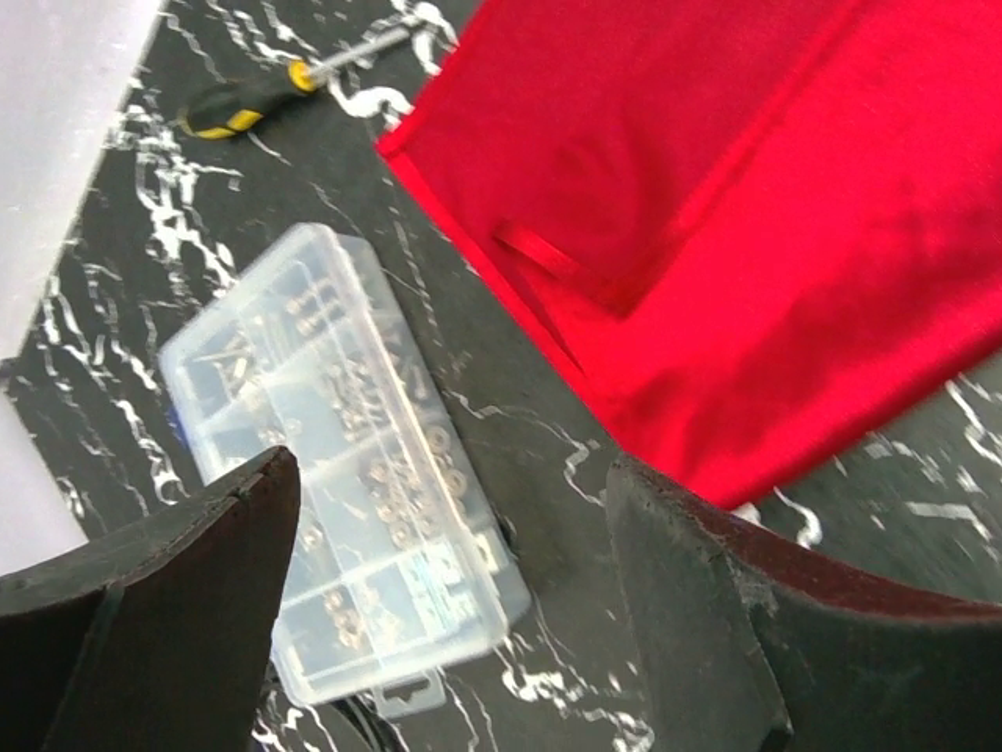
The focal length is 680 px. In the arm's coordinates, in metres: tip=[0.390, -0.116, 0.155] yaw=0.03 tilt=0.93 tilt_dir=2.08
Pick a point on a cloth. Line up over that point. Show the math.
Cloth: at (774, 199)
Spot straight below the gripper: (637, 402)
Gap right in the image ≈ 0.046 m
Gap up in the image ≈ 0.074 m
Image right, in the arm's axes = (cos(yaw), sin(yaw)) = (cos(0.03), sin(0.03)) = (1.000, 0.030)
Image up, in the arm's axes = (-sin(yaw), cos(yaw)) = (-0.030, 1.000)
Move = gap right * image right + gap up * image up = 0.046 * (1.000, 0.030) + 0.074 * (-0.030, 1.000) = (0.044, 0.075) m
Target = tip + move = (0.390, -0.116) + (0.044, 0.075) = (0.434, -0.041) m
Distance to move = sqrt(0.044^2 + 0.075^2) = 0.087 m
Lined up before moving (within 0.02 m)? 0.087 >= 0.02, so no
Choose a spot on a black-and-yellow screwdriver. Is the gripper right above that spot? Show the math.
Black-and-yellow screwdriver: at (221, 113)
Spot straight below the gripper: (637, 402)
Gap right in the image ≈ -0.222 m
Gap up in the image ≈ 0.142 m
Image right, in the arm's axes = (cos(yaw), sin(yaw)) = (cos(0.03), sin(0.03)) = (1.000, 0.030)
Image up, in the arm's axes = (-sin(yaw), cos(yaw)) = (-0.030, 1.000)
Move = gap right * image right + gap up * image up = -0.222 * (1.000, 0.030) + 0.142 * (-0.030, 1.000) = (-0.226, 0.135) m
Target = tip + move = (0.390, -0.116) + (-0.226, 0.135) = (0.164, 0.019) m
Distance to move = sqrt((-0.226)^2 + 0.135^2) = 0.263 m
Lined up (within 0.02 m)? 0.263 >= 0.02, so no
